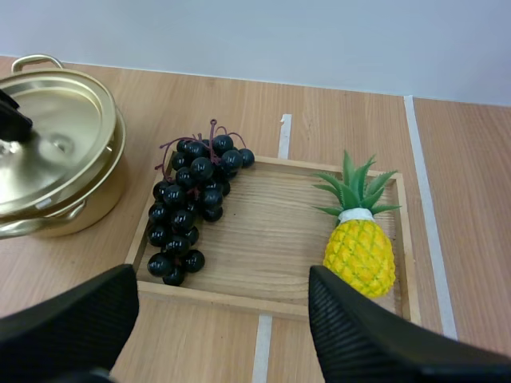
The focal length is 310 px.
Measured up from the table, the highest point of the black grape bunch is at 6.9 centimetres.
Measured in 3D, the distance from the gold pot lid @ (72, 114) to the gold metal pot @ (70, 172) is 7.5 centimetres.
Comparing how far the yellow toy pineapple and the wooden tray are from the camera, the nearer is the yellow toy pineapple.
